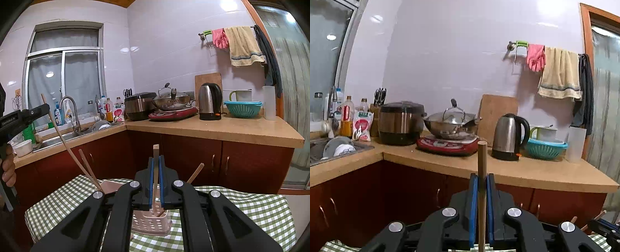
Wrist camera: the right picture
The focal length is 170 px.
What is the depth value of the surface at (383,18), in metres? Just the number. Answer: 1.23
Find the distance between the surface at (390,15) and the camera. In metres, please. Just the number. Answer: 1.31
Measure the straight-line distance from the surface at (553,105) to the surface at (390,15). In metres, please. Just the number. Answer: 1.67
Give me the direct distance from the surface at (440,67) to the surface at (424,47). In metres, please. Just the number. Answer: 0.26
